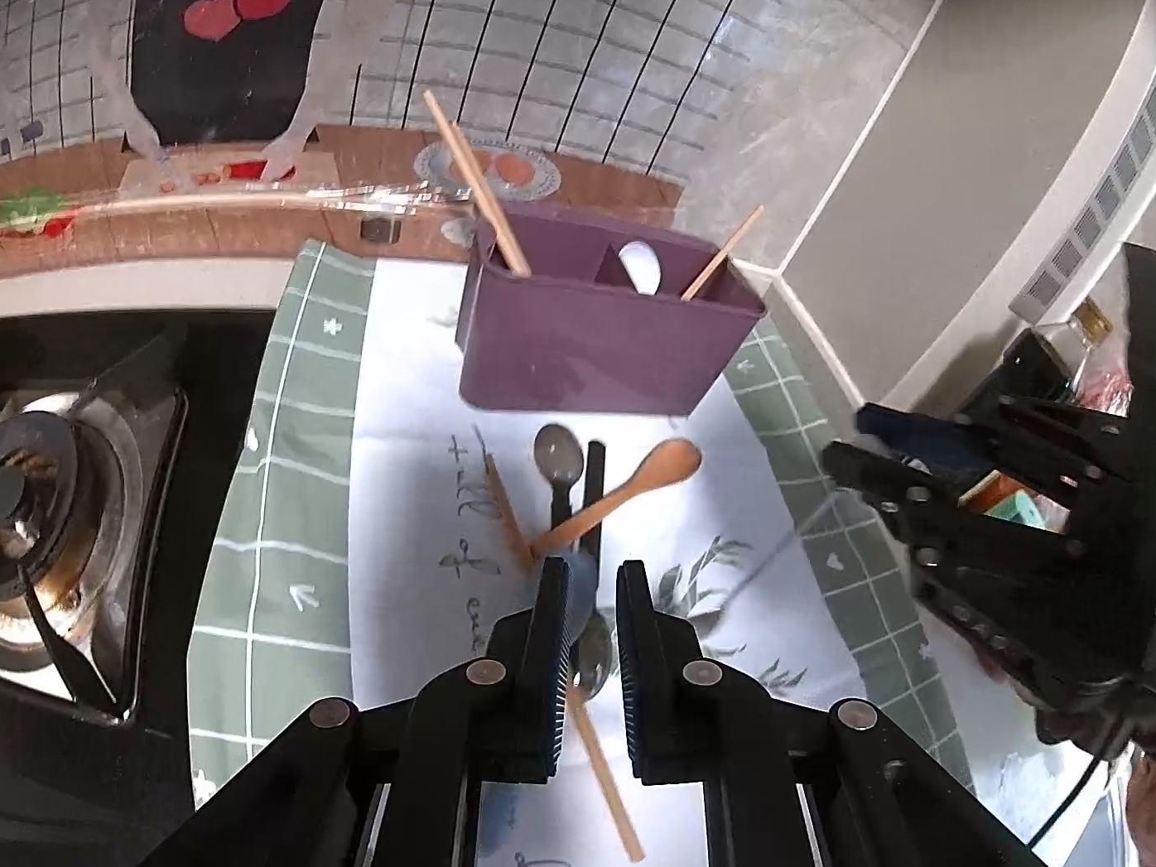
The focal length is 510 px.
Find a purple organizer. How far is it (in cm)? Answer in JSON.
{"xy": [604, 349], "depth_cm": 30.3}
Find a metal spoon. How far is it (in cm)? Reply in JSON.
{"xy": [762, 565], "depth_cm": 32.0}
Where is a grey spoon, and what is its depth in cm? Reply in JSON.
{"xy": [559, 457], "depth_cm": 31.8}
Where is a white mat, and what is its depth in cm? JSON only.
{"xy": [406, 540], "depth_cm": 25.0}
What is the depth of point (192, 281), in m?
0.30
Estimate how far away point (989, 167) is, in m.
0.26
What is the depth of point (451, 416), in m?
0.31
